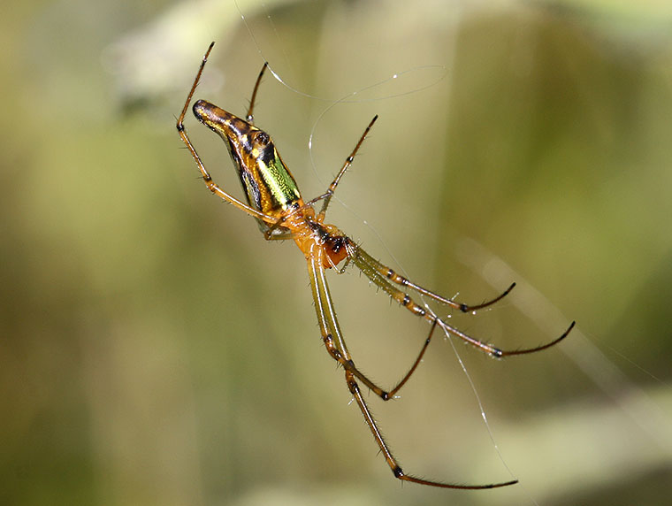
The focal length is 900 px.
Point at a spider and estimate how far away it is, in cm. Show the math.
Pixel: (325, 251)
Endpoints: (194, 81), (509, 481)
Span in pixels = sqrt((509 - 194)^2 + (481 - 81)^2) = 509 px
Real span ≈ 3.3 cm
Depth = focal length * real span / span in pixels = 900 * 3.3 / 509 = 5.8 cm
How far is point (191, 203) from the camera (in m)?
0.08
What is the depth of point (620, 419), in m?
0.07
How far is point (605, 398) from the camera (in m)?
0.07
